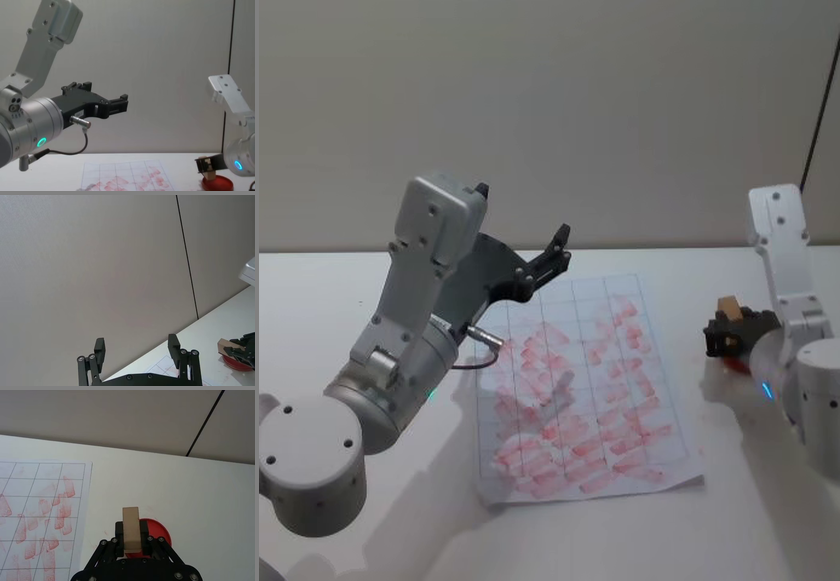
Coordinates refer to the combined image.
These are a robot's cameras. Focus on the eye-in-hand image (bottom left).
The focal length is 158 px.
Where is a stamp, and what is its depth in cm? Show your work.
Pixel: (131, 527)
Edges: (130, 507), (133, 552)
Apparent size = √((133 - 130)² + (552 - 507)²) = 45 px
Actual size ≈ 4.7 cm
Distance from the camera = focal length · actual size / apparent size = 158 · 4.7 / 45 = 16.5 cm
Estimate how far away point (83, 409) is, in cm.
24.4
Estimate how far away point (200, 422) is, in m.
0.241
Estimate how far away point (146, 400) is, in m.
0.221
